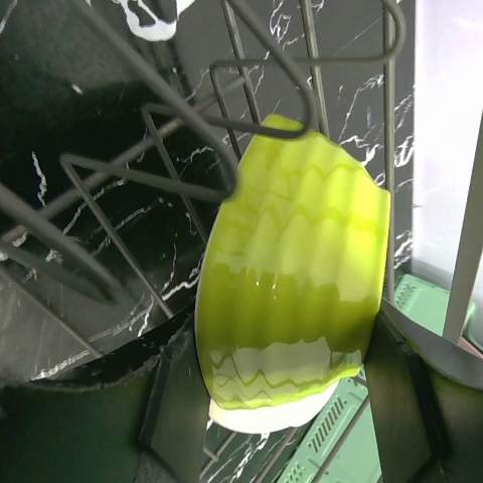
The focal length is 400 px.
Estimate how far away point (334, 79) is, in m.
0.237
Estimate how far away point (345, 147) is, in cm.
27.5
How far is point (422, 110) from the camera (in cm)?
34.6
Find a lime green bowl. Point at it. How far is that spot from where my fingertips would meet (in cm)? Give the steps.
Where the fingertips would meet: at (289, 297), depth ~ 14.9 cm
Lime green bowl: at (288, 299), depth ~ 10.2 cm
Forward = object depth - fingertip depth = 10.2 - 14.9 = -4.7 cm
Right of the fingertips ~ 0.0 cm
Down from the fingertips ~ -0.6 cm
Straight-line distance = sqrt(forward**2 + right**2 + down**2) = sqrt((-4.7)**2 + 0.0**2 + (-0.6)**2) = 4.7 cm
